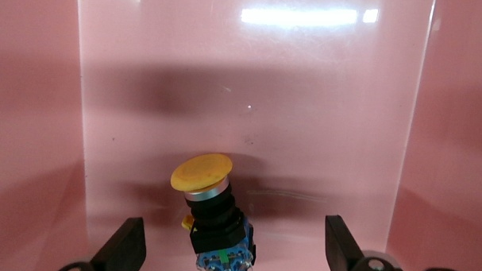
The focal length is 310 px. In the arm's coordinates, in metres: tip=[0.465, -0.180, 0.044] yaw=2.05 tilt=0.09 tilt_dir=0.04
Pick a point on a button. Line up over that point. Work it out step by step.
Button: at (213, 219)
Going straight down, the gripper lands at: (242, 186)
Gap right in the picture ≈ -0.017 m
Gap up in the picture ≈ -0.010 m
Picture right, in the arm's axes = (cos(yaw), sin(yaw)) = (cos(2.05), sin(2.05)) = (-0.461, 0.887)
Picture up, in the arm's axes = (-sin(yaw), cos(yaw)) = (-0.887, -0.461)
Move = gap right × picture right + gap up × picture up = -0.017 × (-0.461, 0.887) + (-0.010) × (-0.887, -0.461) = (0.017, -0.010) m
Goal = tip + move = (0.465, -0.180) + (0.017, -0.010) = (0.482, -0.190) m
Length of the move = √(0.017² + (-0.010)²) = 0.01972 m
Lined up already (within 0.02 m)? 0.01972 < 0.02, so yes
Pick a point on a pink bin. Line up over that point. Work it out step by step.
Pink bin: at (40, 82)
Going straight down, the gripper lands at: (242, 186)
Gap right in the picture ≈ -0.110 m
Gap up in the picture ≈ 0.076 m
Picture right, in the arm's axes = (cos(yaw), sin(yaw)) = (cos(2.05), sin(2.05)) = (-0.461, 0.887)
Picture up, in the arm's axes = (-sin(yaw), cos(yaw)) = (-0.887, -0.461)
Move = gap right × picture right + gap up × picture up = -0.110 × (-0.461, 0.887) + 0.076 × (-0.887, -0.461) = (-0.017, -0.133) m
Goal = tip + move = (0.465, -0.180) + (-0.017, -0.133) = (0.448, -0.313) m
Length of the move = √((-0.017)² + (-0.133)²) = 0.134 m
Lined up already (within 0.02 m)? 0.134 ≥ 0.02, so no
